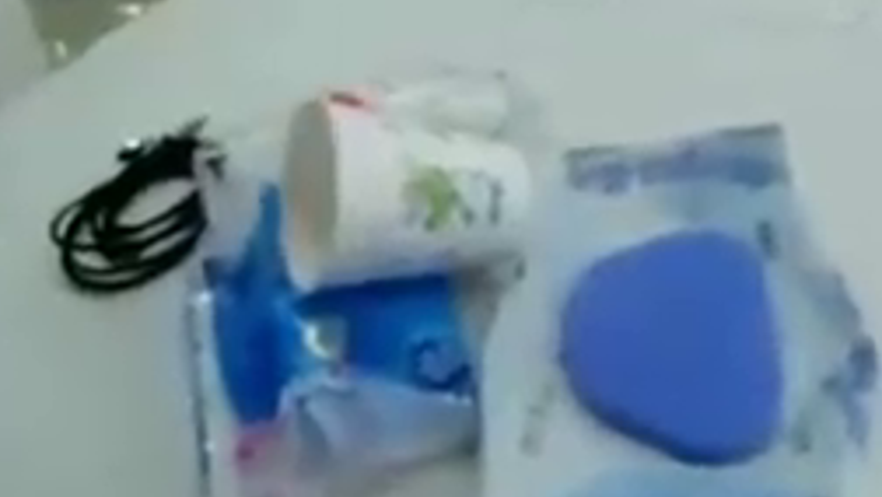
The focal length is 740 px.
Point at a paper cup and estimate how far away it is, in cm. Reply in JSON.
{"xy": [386, 201], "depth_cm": 24.3}
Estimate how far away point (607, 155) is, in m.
0.33
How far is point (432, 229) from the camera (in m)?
0.26
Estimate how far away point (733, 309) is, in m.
0.26
